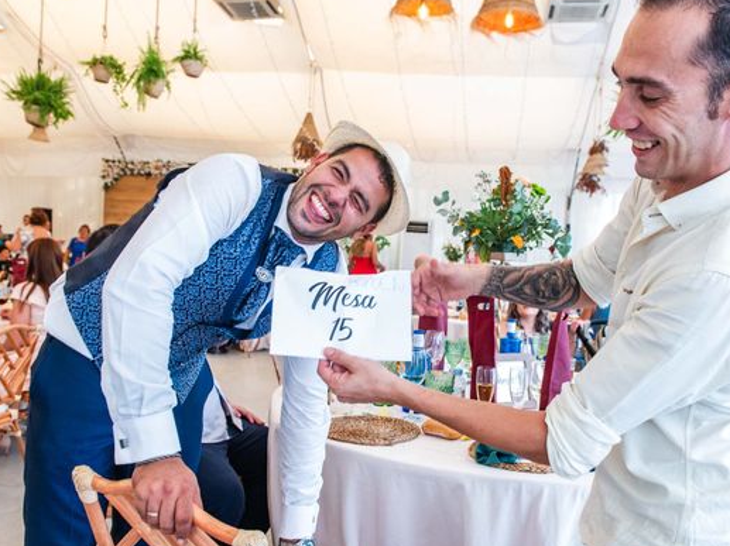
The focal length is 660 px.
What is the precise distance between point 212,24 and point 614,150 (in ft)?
23.2

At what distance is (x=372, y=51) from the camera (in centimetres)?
932

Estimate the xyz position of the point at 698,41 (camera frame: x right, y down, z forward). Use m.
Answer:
(0.48, -0.33, 0.94)

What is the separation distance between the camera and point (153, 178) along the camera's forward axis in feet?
47.4

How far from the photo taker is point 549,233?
3087 mm

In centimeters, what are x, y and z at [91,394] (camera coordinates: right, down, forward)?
(-64, 28, 157)

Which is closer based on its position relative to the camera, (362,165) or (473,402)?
(473,402)

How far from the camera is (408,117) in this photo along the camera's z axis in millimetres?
11159

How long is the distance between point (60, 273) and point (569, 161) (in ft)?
31.7

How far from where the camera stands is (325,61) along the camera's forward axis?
32.4 feet

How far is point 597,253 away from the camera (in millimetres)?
1507

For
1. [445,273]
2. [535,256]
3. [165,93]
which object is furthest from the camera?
[165,93]

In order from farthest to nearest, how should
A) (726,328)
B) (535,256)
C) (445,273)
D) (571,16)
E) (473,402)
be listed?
1. (571,16)
2. (535,256)
3. (445,273)
4. (473,402)
5. (726,328)

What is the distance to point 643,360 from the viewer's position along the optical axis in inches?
36.7

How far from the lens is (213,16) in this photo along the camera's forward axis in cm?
906

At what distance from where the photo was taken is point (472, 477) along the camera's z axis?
5.62 ft

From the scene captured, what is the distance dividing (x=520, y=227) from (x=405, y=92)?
796cm

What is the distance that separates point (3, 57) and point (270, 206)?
11289mm

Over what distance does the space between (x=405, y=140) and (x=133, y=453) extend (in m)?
11.0

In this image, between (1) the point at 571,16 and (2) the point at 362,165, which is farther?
(1) the point at 571,16

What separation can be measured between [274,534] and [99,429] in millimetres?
766

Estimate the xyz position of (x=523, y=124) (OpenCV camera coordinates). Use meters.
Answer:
(2.64, -2.47, 11.09)

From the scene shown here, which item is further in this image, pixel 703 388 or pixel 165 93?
pixel 165 93
